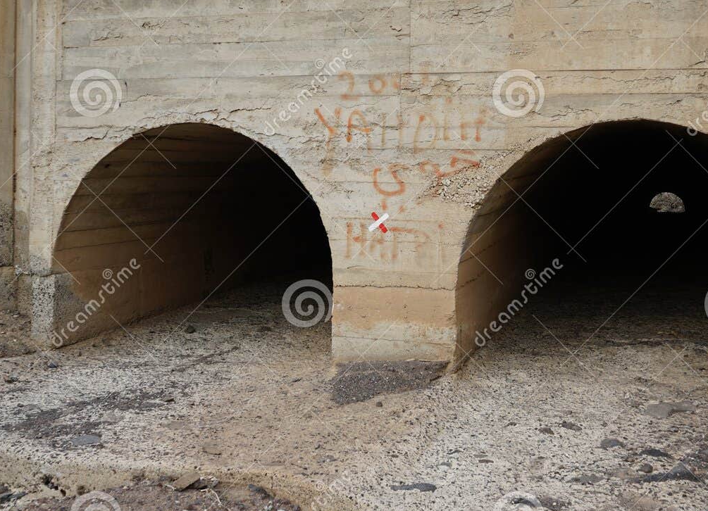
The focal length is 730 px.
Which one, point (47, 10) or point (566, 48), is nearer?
point (566, 48)

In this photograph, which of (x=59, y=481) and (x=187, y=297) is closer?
(x=59, y=481)

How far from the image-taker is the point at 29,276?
774cm

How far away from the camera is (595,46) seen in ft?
18.6

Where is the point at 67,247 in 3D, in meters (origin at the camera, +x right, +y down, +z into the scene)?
(-2.83, -0.09, 7.56)

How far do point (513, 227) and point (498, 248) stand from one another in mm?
512

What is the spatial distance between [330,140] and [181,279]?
12.1ft

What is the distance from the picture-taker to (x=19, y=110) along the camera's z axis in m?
7.54

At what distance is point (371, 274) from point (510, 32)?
2.34 meters

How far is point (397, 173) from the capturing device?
618 cm

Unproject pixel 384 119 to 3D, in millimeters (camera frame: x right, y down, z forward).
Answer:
(262, -1165, 6206)

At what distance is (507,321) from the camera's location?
778cm

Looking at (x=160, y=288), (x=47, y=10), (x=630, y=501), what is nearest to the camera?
(x=630, y=501)

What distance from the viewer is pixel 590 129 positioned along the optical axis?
6.15m

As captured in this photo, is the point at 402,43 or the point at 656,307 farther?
the point at 656,307

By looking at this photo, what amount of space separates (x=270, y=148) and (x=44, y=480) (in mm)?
3114

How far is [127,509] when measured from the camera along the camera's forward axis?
444cm

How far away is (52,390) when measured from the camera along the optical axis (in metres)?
6.48

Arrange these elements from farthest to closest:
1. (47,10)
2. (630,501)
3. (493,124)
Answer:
(47,10) → (493,124) → (630,501)

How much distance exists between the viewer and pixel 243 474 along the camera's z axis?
4.70 m

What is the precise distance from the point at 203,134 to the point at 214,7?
4.34ft

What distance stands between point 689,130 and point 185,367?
4.89 meters

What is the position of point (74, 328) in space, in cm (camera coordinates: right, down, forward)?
(-279, 72, 767)
